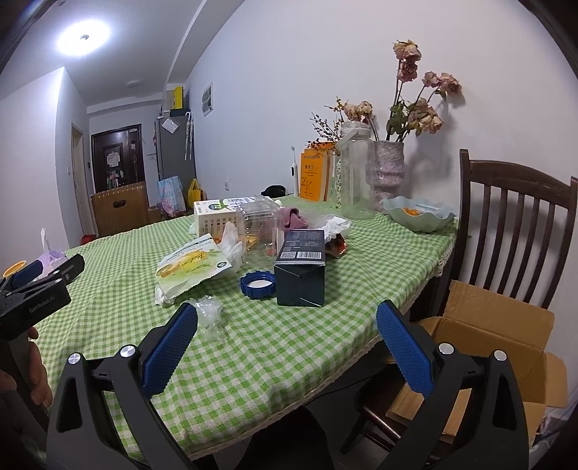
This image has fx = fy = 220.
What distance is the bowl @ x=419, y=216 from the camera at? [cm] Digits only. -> 44.3
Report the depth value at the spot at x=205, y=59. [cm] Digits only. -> 192.8
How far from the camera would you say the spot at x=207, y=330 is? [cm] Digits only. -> 21.6
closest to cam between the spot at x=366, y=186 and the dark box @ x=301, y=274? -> dark box @ x=301, y=274
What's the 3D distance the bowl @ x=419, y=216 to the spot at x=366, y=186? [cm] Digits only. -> 21.4
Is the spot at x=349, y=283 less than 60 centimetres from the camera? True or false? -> true
